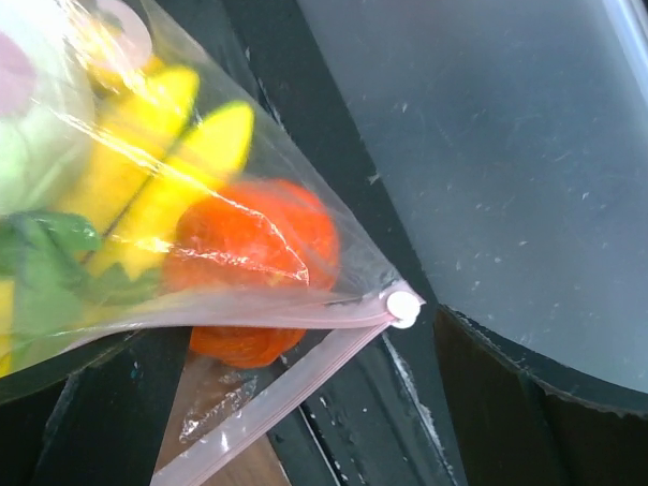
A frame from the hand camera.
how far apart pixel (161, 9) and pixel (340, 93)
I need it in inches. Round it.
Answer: 4
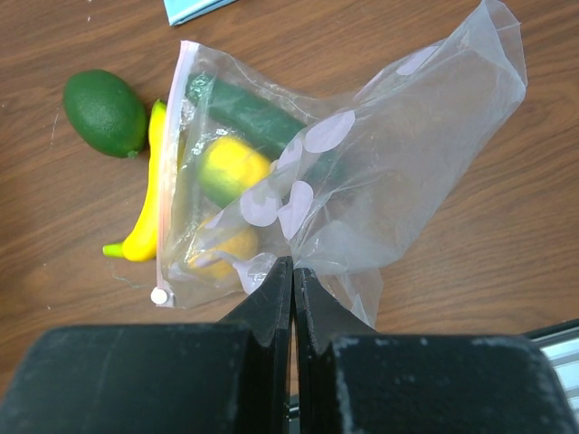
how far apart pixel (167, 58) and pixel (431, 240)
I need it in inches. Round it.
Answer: 12
